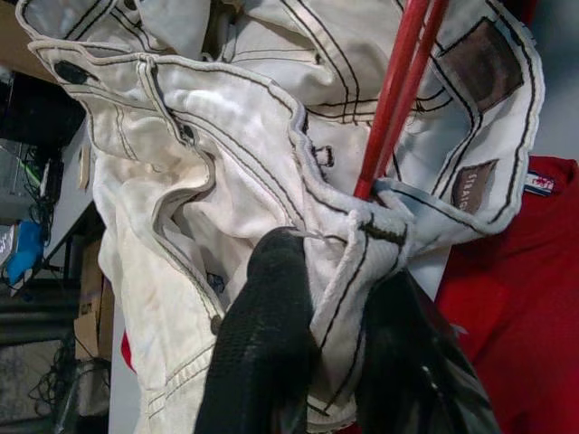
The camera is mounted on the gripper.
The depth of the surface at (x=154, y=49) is 220 mm.
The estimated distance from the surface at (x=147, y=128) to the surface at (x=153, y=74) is 38 mm.
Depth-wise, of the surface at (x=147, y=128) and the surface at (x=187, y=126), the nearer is the surface at (x=187, y=126).
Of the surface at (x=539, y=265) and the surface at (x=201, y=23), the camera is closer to the surface at (x=539, y=265).
